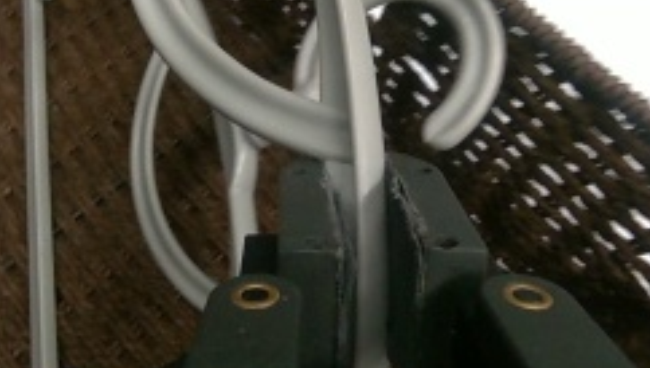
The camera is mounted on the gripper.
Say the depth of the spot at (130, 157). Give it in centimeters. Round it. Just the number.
25
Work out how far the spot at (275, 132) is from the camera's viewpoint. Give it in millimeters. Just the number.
99
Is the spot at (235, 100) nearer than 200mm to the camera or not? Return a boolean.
True
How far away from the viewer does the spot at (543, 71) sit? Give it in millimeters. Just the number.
178
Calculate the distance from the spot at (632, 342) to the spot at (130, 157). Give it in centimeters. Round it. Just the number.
21
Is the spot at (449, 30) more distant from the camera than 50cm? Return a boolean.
False
